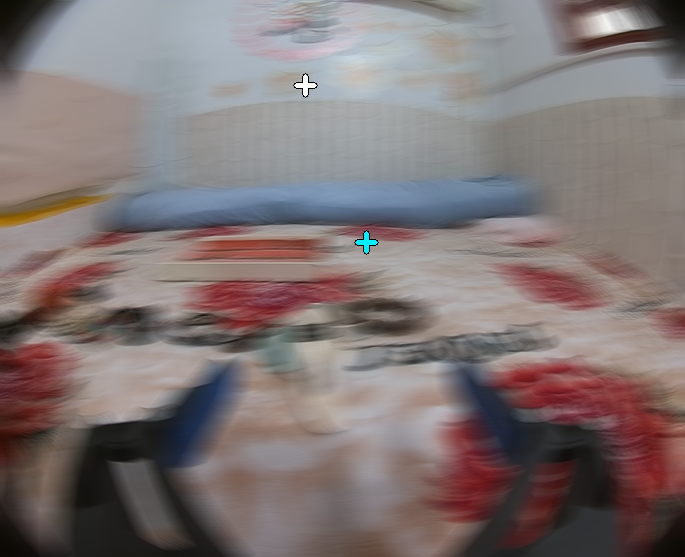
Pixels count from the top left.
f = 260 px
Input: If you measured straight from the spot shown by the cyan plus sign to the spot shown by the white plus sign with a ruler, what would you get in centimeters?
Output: 109.5 centimeters
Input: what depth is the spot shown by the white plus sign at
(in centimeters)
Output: 114.4 centimeters
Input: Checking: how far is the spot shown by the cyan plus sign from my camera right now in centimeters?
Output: 70.3 centimeters
